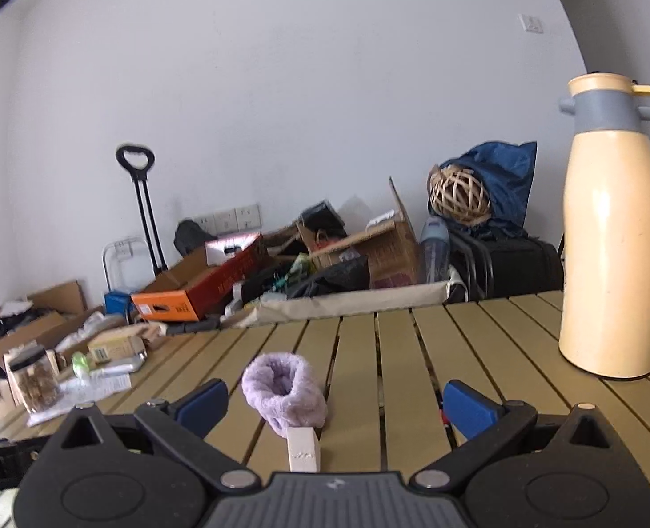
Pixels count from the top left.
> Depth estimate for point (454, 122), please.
101 cm
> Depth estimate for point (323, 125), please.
107 cm
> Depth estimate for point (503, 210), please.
85 cm
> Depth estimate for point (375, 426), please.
27 cm
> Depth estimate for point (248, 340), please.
55 cm
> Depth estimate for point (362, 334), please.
49 cm
